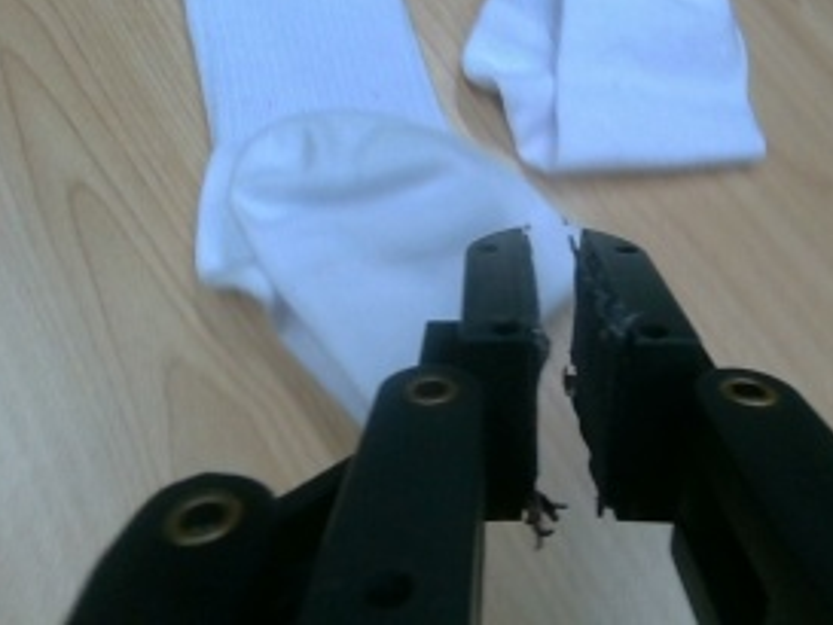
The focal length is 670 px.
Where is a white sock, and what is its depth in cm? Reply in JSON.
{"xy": [605, 50], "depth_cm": 22.7}
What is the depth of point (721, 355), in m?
0.21
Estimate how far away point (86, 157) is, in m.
0.18
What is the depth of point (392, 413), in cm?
6.8
